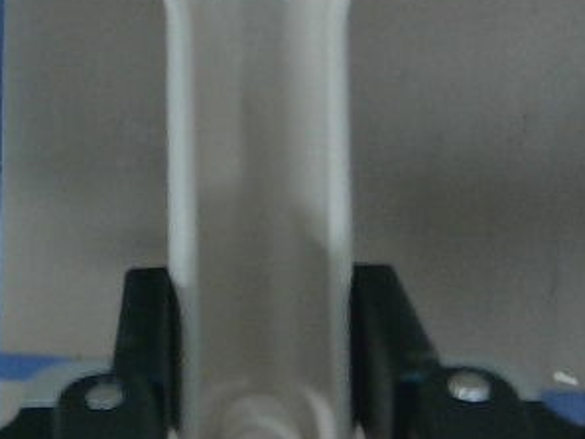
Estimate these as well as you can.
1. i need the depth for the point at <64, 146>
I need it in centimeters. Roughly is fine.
30 cm
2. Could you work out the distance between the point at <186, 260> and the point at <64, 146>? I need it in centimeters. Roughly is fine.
17 cm
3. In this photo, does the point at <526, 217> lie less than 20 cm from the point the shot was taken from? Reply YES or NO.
NO
